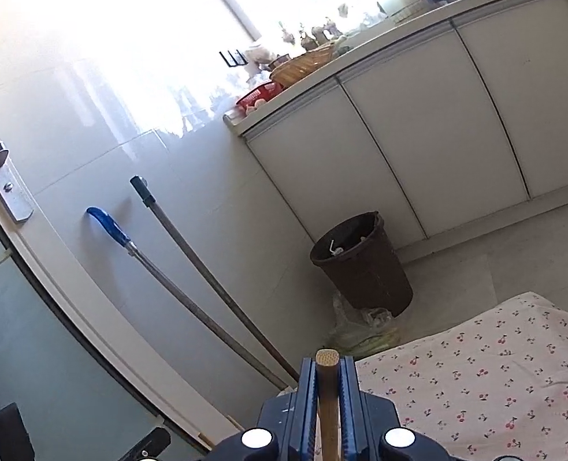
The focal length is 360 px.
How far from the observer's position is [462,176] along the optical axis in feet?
3.44

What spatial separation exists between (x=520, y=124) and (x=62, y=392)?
1.29 metres

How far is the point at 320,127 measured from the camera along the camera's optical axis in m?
1.14

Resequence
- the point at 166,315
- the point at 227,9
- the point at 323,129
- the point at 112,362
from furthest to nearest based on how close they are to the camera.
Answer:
the point at 227,9, the point at 323,129, the point at 166,315, the point at 112,362

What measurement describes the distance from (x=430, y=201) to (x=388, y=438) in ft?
3.83

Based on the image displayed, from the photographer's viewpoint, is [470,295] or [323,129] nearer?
[470,295]

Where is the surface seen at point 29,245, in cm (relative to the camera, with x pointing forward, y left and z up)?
(44.3, 39.1, -0.6)

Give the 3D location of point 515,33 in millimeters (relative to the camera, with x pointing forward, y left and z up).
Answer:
(768, -641, 620)

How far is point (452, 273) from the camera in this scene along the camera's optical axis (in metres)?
1.08

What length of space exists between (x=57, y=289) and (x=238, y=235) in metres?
0.63

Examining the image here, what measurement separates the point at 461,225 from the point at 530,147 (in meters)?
0.38

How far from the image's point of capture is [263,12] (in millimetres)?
1608

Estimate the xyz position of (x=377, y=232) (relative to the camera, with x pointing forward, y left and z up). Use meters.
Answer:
(1.020, -0.273, -0.002)

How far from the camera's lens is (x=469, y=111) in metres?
0.94

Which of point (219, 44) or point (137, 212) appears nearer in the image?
point (137, 212)

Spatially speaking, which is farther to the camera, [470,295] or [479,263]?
[479,263]

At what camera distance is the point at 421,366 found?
1.669 ft

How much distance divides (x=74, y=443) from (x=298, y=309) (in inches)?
32.45

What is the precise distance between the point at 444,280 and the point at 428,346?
24.65 inches

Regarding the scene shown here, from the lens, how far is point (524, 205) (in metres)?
1.01

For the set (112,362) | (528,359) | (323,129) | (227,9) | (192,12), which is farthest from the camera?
(227,9)

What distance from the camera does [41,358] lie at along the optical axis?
0.41 meters

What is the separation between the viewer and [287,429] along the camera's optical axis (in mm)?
81
